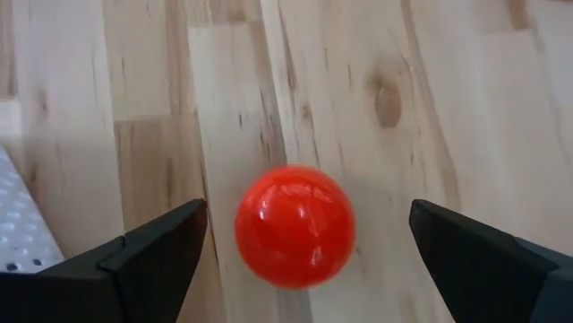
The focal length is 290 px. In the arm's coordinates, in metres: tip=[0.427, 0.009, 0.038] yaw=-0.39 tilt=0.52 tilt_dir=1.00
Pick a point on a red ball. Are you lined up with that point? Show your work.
Red ball: at (295, 218)
Going straight down, the gripper lands at: (310, 214)
Gap right in the picture ≈ -0.007 m
Gap up in the picture ≈ -0.002 m
Picture right, in the arm's axes = (cos(yaw), sin(yaw)) = (cos(-0.39), sin(-0.39)) = (0.925, -0.380)
Picture up, in the arm's axes = (-sin(yaw), cos(yaw)) = (0.380, 0.925)
Move = gap right × picture right + gap up × picture up = -0.007 × (0.925, -0.380) + (-0.002) × (0.380, 0.925) = (-0.007, 0.001) m
Goal = tip + move = (0.427, 0.009) + (-0.007, 0.001) = (0.420, 0.010) m
Length of the move = √((-0.007)² + 0.001²) = 0.007 m
Lined up (within 0.02 m)? 0.007 < 0.02, so yes
